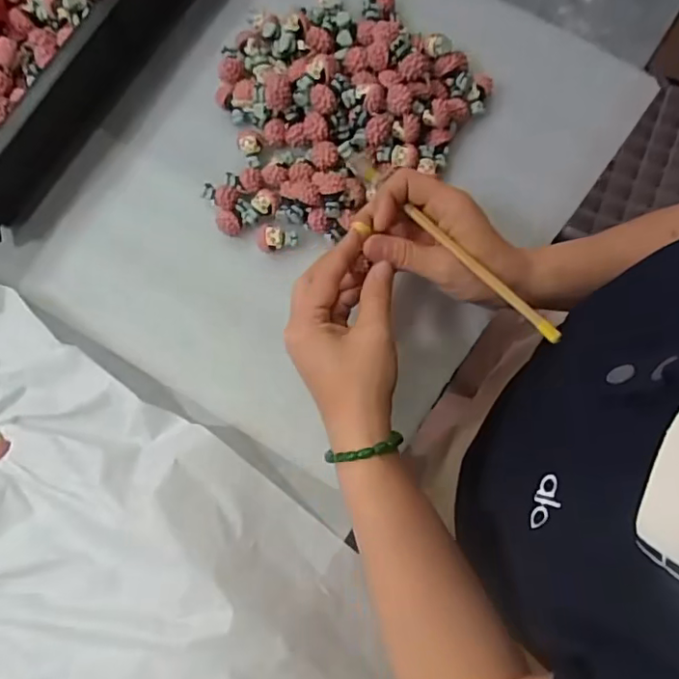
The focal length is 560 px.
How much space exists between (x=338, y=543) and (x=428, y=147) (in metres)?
0.30

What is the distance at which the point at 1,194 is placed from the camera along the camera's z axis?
47.5 centimetres

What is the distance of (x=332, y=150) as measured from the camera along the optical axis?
432 millimetres

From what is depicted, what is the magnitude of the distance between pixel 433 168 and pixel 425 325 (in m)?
0.12

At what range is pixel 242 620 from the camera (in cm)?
35.5

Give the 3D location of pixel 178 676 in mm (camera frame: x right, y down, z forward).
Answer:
(-103, 218, 360)

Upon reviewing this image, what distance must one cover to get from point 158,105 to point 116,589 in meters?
0.38

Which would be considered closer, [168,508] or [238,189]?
[168,508]

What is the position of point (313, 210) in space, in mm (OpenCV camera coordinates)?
(-18, -95, 433)

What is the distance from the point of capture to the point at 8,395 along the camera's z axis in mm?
418

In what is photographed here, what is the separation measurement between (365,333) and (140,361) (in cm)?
19.8

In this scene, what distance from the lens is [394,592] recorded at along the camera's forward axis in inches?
12.18

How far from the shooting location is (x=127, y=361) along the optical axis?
0.44m

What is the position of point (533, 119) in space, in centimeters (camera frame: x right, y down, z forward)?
(15.7, -17.7, 45.6)

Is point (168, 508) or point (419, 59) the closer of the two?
point (168, 508)

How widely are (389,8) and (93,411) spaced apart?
0.38m

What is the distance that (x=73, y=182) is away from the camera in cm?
49.2

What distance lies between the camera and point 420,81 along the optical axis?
0.43 meters

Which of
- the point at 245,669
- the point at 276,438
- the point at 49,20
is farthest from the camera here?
the point at 49,20

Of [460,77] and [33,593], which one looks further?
[460,77]

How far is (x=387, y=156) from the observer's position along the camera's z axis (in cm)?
43.4

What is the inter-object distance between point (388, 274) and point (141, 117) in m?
0.27

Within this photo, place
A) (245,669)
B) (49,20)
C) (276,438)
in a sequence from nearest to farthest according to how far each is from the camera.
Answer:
(245,669) → (276,438) → (49,20)
